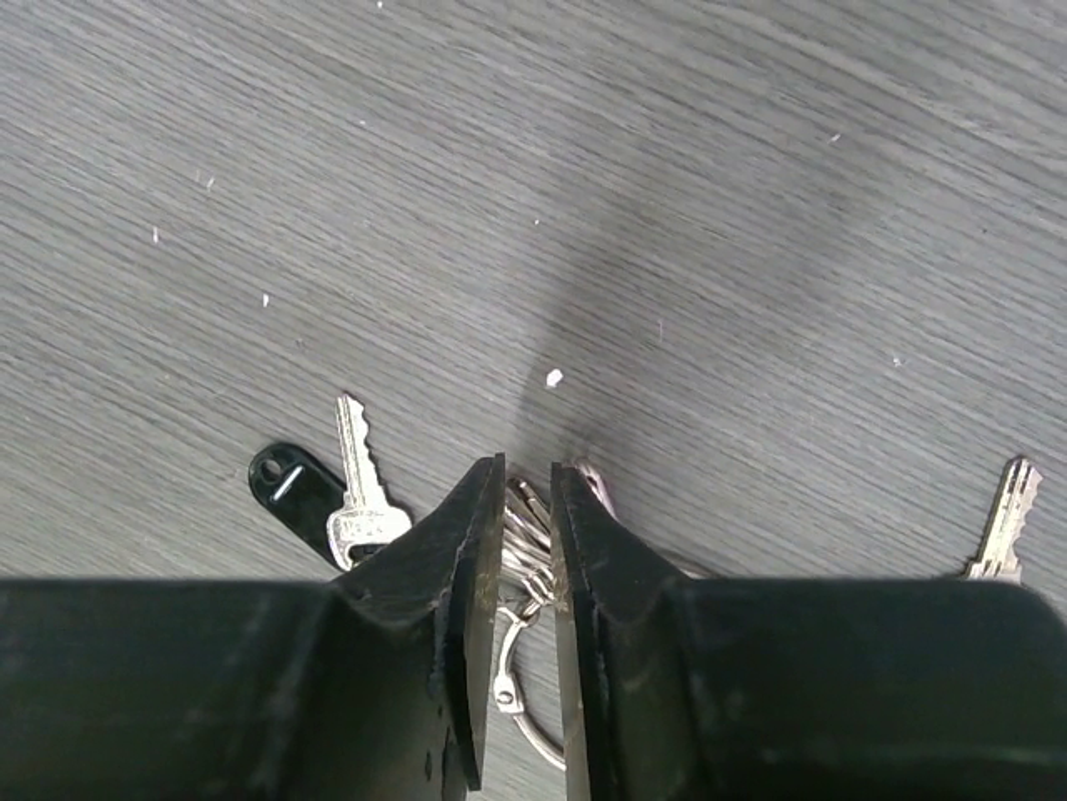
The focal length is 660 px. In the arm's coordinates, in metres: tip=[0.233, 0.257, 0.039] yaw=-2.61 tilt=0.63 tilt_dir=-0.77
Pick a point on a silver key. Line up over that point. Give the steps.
Silver key: pixel (364, 521)
Where the gripper would land: (543, 442)
Error right in the image ≈ -0.052 m
Error up in the image ≈ -0.027 m
Image right, in the arm's axes = (cos(yaw), sin(yaw)) = (cos(-2.61), sin(-2.61)) = (-0.862, -0.507)
Image up, in the arm's axes = (-sin(yaw), cos(yaw)) = (0.507, -0.862)
Move = error right × image right + error up × image up = -0.052 × (-0.862, -0.507) + (-0.027) × (0.507, -0.862) = (0.031, 0.050) m
Target = tip + move = (0.233, 0.257) + (0.031, 0.050) = (0.264, 0.307) m
Distance to move = √(0.031² + 0.050²) = 0.059 m
Lined up before the move (within 0.02 m)? 0.059 ≥ 0.02, so no
